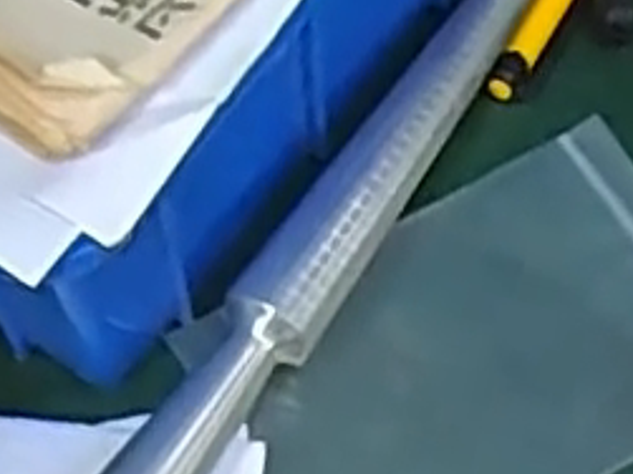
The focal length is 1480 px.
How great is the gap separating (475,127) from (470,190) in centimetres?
1.8

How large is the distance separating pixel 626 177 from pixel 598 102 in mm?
23

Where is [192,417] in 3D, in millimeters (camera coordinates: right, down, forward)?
(-26, 38, 316)

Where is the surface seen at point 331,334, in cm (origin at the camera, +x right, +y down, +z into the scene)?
(0.4, 2.3, 34.7)

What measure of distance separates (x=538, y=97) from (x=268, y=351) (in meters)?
0.104

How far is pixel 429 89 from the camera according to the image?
0.360 meters

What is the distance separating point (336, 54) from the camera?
0.349m

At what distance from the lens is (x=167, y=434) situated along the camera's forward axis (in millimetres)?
313

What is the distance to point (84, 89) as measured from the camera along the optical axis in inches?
10.44

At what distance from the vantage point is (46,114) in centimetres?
26.5

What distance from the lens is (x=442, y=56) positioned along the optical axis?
36.6 cm

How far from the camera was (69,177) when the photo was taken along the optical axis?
269mm

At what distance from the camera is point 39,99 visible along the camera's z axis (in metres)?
0.265

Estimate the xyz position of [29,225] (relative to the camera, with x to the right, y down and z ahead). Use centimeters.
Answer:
(-5.0, -0.2, 26.3)

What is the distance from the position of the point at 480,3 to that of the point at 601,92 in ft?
0.126

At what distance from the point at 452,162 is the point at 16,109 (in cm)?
13.3

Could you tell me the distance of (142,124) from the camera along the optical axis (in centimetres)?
27.3
